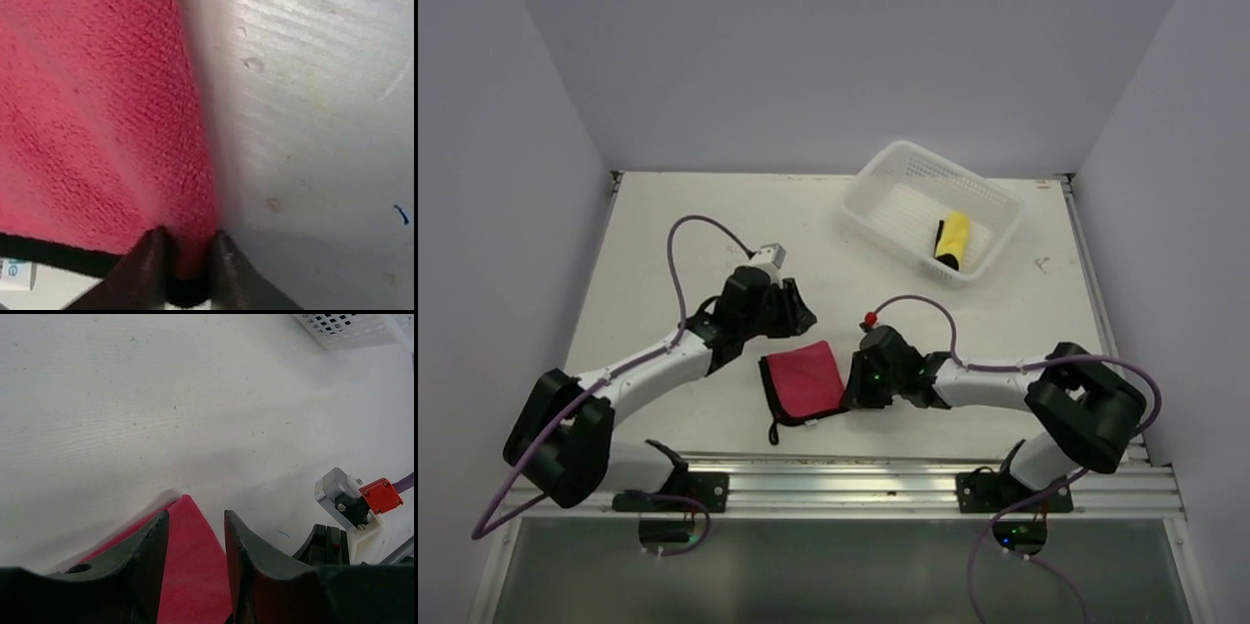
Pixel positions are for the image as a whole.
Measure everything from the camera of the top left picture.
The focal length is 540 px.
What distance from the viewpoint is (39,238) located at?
0.553 ft

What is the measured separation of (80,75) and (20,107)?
0.029 metres

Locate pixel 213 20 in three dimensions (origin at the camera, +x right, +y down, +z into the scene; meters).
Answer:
(0.001, -0.031, 0.125)

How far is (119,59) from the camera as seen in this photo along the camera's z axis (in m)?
0.124

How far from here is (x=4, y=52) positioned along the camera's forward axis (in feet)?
0.472

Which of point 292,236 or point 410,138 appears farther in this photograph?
point 292,236

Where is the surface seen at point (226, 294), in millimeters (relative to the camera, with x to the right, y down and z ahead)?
(4, 29, 113)

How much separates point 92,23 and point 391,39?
0.064 m

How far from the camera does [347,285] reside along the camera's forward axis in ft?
0.442

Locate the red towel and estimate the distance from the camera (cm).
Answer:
(15, 46), 14.0 cm

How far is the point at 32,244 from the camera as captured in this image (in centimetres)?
17.0

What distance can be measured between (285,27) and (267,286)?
0.054 m

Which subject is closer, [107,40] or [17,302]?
[107,40]

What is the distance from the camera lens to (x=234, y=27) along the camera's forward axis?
123 mm

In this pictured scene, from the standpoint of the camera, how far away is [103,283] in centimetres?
10.2

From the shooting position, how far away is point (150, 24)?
0.120 meters

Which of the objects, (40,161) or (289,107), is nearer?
(289,107)
